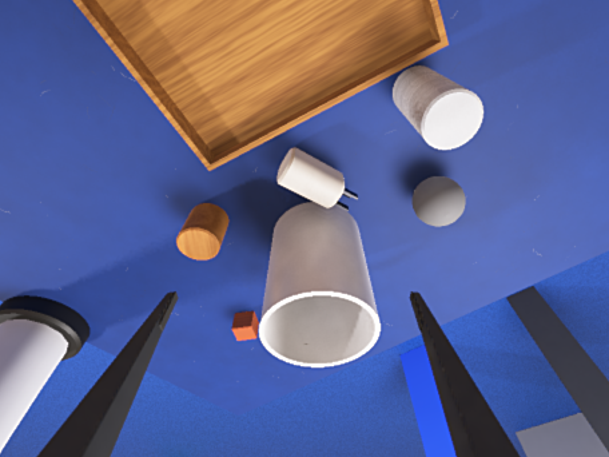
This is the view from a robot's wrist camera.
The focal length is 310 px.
Input: what is distance between the plug @ (313,179) and the cylinder @ (437,107)
A) 163 mm
B) 467 mm
C) 97 mm
D) 276 mm
Output: C
Input: Depth comparison between the cylinder @ (437,107) and the block @ (245,325): which is farther?
A) the block
B) the cylinder
Output: A
Input: If I'm looking through this camera, how far away is the mug @ (318,267)?
A) 205 mm
B) 412 mm
Output: A
Input: Tell me how far it is between the block @ (245,325) and the mug @ (318,267).
A) 299 mm
B) 524 mm
C) 97 mm
D) 171 mm
Output: D
